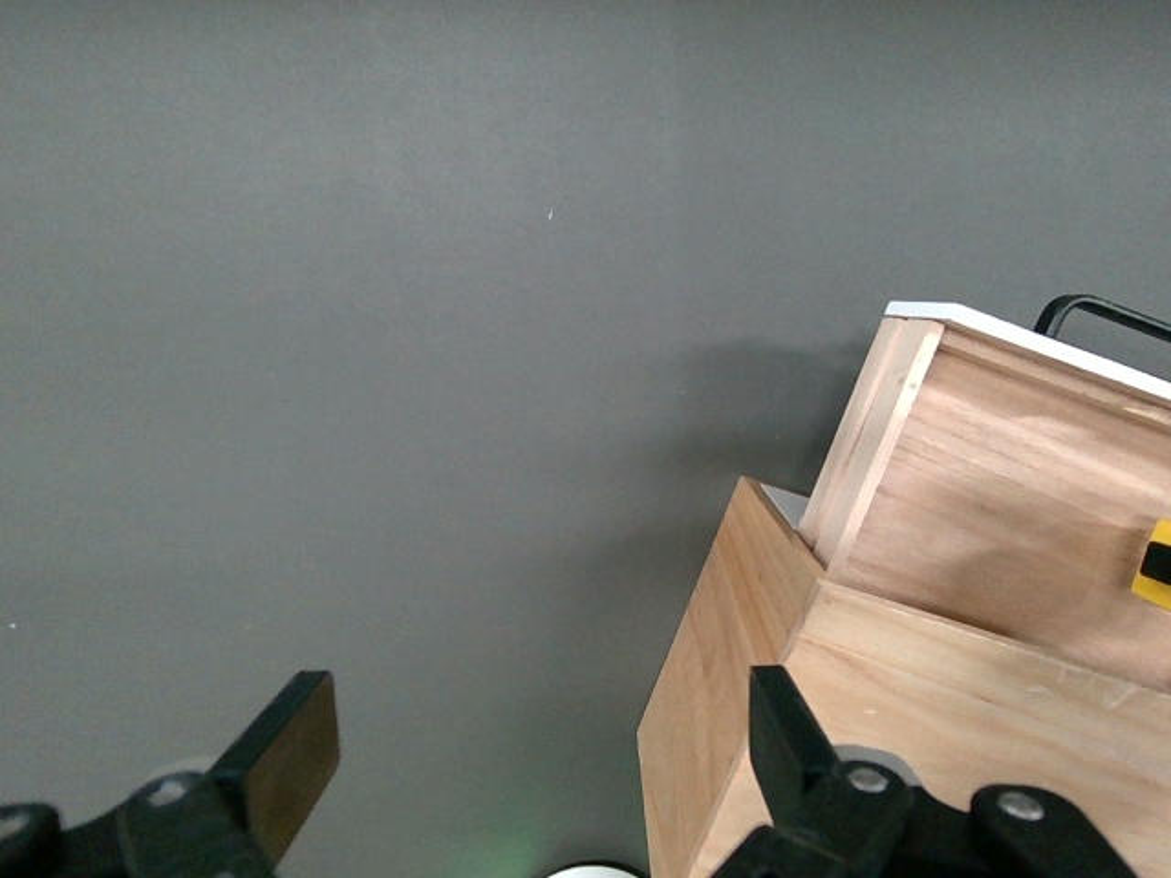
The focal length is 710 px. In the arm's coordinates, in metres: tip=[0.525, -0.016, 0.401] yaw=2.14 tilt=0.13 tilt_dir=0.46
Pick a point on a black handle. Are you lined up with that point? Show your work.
Black handle: pixel (1063, 306)
Spot straight below the gripper: (585, 410)
Offset right in the picture ≈ 0.281 m
Offset up in the picture ≈ 0.080 m
Picture right, in the arm's axes = (cos(yaw), sin(yaw)) = (cos(2.14), sin(2.14)) = (-0.539, 0.842)
Picture up, in the arm's axes = (-sin(yaw), cos(yaw)) = (-0.842, -0.539)
Move = offset right × picture right + offset up × picture up = 0.281 × (-0.539, 0.842) + 0.080 × (-0.842, -0.539) = (-0.219, 0.193) m
Target = tip + move = (0.525, -0.016) + (-0.219, 0.193) = (0.306, 0.177) m
Distance to move = √((-0.219)² + 0.193²) = 0.292 m
Lined up (within 0.02 m)? 0.292 ≥ 0.02, so no
